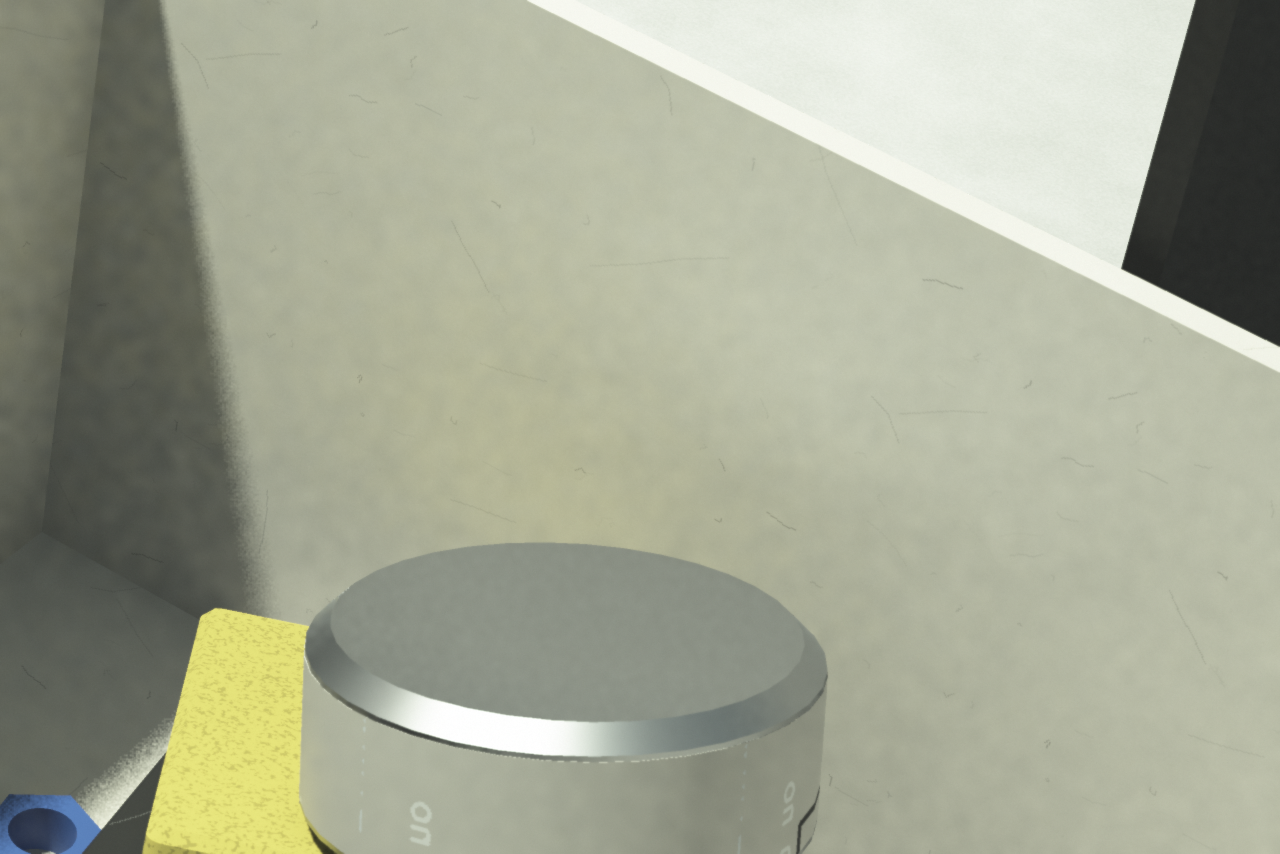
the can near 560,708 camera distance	31 inches
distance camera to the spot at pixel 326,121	36 inches
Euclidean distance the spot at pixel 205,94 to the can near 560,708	7 inches
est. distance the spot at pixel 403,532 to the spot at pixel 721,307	4 inches
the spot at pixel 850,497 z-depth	35 inches
